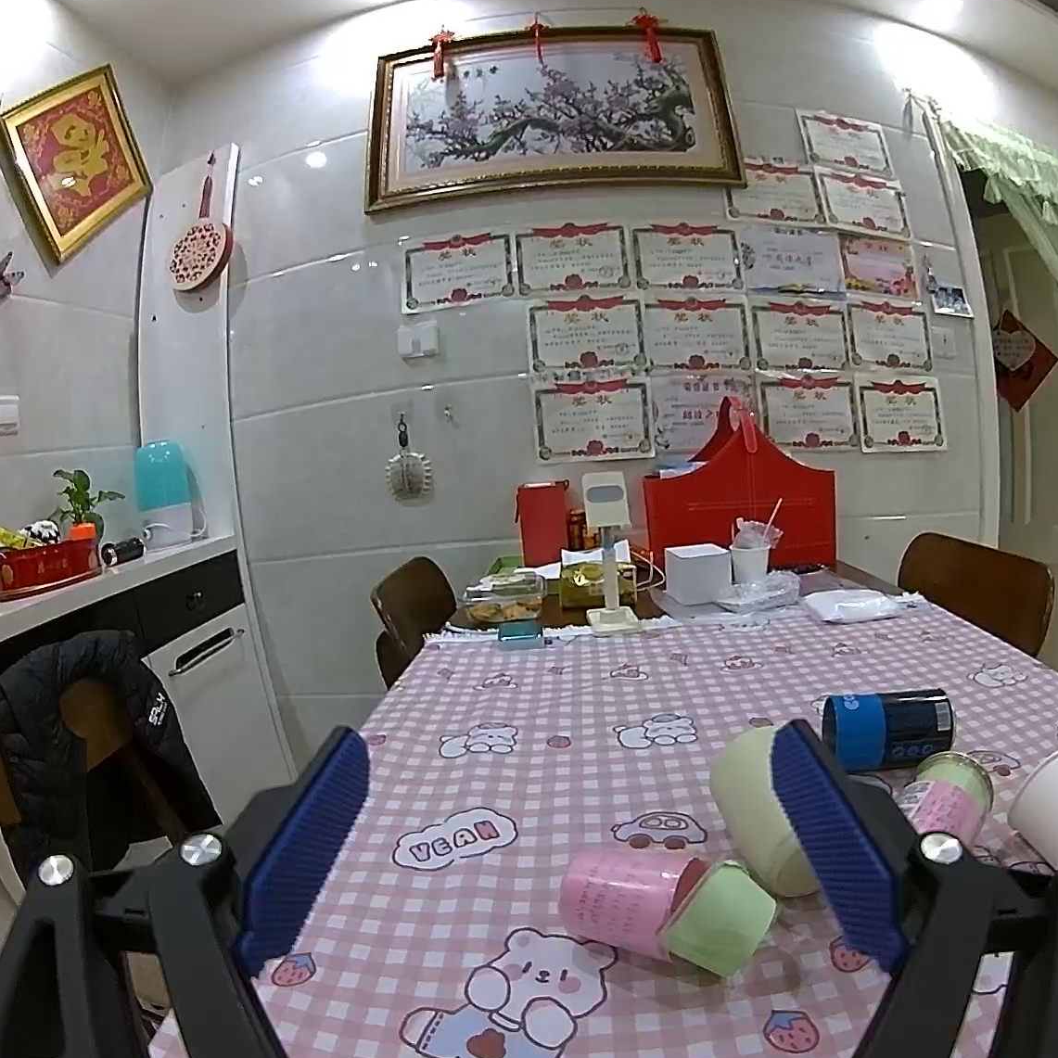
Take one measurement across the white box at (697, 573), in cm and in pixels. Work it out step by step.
Actual span ≈ 11.4 cm
Endpoints: (666, 576), (730, 571)
Span in the image = √((730 - 666)² + (576 - 571)²) = 64 px
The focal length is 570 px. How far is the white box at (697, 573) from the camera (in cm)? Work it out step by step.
Distance = focal length · actual span / span in the image = 570 · 11.4 / 64 = 101.5 cm
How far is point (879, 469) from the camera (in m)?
1.334
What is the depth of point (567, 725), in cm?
58.4
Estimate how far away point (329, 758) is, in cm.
10.0
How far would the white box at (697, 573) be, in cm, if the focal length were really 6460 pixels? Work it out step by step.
Distance = focal length · actual span / span in the image = 6460 · 11.4 / 64 = 1150.7 cm
